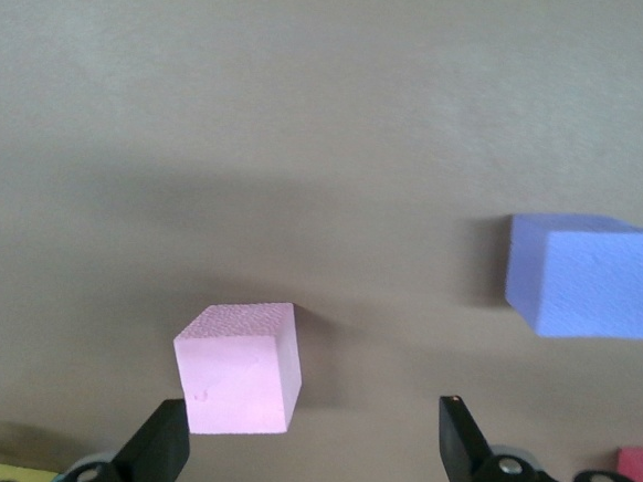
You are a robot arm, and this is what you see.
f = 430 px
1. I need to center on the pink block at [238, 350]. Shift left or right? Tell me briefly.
Left for the pink block at [238, 350].
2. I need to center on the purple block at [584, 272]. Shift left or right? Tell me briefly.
Right for the purple block at [584, 272].
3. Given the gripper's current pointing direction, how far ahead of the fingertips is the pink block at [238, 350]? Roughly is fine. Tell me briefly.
3 inches ahead.
